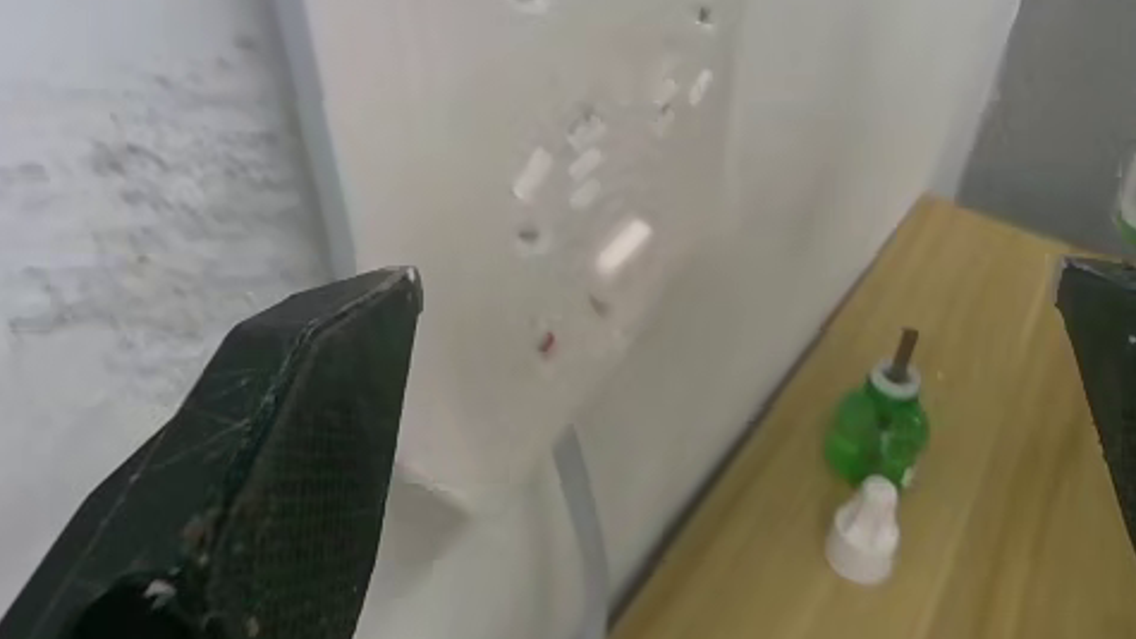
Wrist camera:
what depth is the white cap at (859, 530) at 36.5cm.
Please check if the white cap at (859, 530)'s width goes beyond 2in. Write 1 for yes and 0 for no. 0
